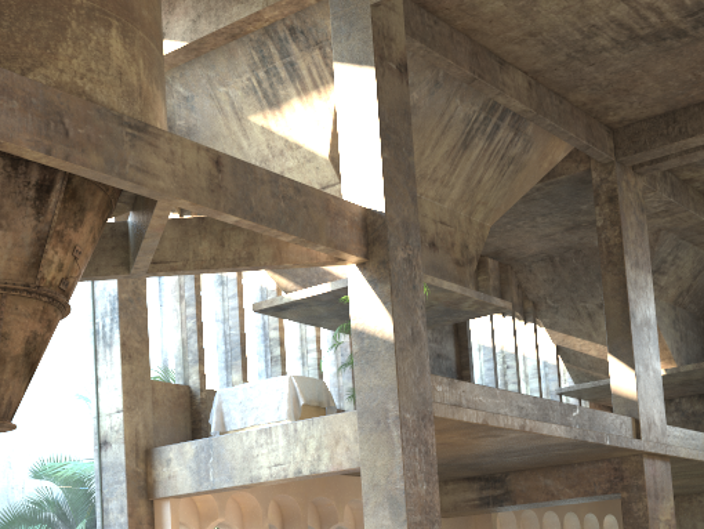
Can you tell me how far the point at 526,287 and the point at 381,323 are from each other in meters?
13.3

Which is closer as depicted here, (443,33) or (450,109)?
(443,33)

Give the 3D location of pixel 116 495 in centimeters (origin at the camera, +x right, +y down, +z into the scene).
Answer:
(-326, 316, 1645)

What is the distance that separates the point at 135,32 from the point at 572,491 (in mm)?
11566

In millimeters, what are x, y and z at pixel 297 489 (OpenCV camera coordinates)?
(-854, 3517, 18827)

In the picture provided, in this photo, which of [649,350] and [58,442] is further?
[58,442]

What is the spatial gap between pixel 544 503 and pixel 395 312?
26.5 feet

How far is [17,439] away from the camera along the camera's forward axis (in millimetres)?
58191

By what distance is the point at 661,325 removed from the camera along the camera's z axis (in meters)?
26.6

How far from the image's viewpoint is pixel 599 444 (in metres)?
18.1

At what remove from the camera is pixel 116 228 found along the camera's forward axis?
1457 cm

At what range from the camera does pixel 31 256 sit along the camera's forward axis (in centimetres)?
1179

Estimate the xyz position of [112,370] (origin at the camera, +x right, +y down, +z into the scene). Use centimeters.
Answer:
(-336, 147, 1692)

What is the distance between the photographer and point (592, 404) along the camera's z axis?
2926cm

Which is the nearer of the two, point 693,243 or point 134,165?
point 134,165

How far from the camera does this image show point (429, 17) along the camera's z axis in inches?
662

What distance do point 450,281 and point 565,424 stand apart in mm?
2955

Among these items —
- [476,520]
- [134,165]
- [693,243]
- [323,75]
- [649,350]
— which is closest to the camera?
[134,165]

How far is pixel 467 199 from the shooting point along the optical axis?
65.4 ft

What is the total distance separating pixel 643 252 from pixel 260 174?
1015cm

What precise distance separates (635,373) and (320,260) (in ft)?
25.4

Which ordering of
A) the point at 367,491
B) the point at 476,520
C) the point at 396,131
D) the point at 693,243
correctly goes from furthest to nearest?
the point at 693,243, the point at 476,520, the point at 396,131, the point at 367,491

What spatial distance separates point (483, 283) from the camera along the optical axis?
25772 millimetres
